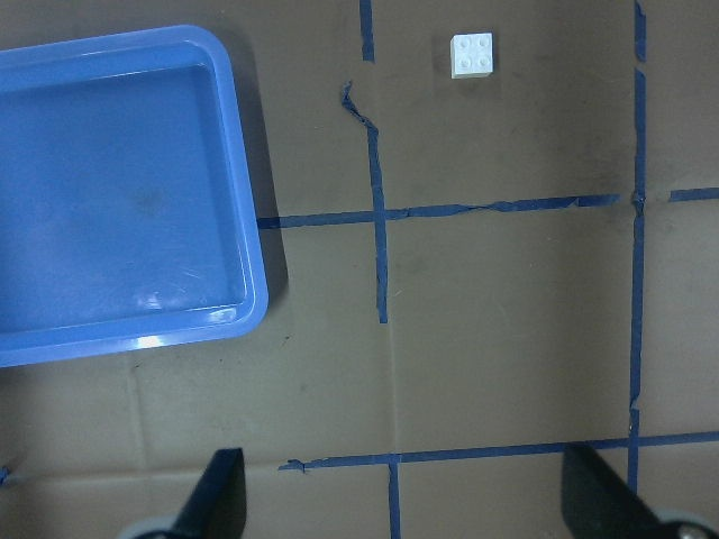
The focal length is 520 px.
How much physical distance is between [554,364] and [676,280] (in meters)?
0.14

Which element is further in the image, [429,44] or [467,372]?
[467,372]

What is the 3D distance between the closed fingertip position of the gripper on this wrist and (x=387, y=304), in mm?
332

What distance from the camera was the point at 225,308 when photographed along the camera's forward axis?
0.49 m

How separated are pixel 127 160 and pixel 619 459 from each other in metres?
0.55

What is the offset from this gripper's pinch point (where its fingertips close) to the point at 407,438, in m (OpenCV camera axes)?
(0.033, 0.108, 0.351)

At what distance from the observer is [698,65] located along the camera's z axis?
0.46 m

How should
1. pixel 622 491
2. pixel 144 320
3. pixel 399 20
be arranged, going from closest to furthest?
pixel 622 491, pixel 399 20, pixel 144 320

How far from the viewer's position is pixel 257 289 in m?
0.46

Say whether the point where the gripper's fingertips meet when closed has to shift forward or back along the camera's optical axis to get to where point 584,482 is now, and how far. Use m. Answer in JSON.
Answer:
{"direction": "back", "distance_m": 0.030}

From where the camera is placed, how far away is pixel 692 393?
50.5 centimetres

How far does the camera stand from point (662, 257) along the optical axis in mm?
484

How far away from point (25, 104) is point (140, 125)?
0.10 metres

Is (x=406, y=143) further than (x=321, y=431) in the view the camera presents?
No

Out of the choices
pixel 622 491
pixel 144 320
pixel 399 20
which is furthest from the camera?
pixel 144 320

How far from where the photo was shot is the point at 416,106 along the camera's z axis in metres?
0.46

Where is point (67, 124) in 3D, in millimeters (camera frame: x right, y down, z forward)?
(-262, -130, 464)

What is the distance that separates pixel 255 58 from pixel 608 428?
47.9cm

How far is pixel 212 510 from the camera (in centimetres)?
11.5

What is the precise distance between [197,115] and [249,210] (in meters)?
0.10

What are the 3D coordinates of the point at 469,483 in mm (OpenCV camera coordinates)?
(106, 212, 519)

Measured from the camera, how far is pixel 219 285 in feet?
1.60

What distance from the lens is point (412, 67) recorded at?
18.02 inches

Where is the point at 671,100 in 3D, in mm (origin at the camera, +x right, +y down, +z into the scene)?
(275, -150, 462)

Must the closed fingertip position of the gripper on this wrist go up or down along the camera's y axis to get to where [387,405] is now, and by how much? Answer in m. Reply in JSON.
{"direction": "down", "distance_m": 0.074}

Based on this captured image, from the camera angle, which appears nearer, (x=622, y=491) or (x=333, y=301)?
(x=622, y=491)

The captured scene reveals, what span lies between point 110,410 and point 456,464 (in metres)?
0.34
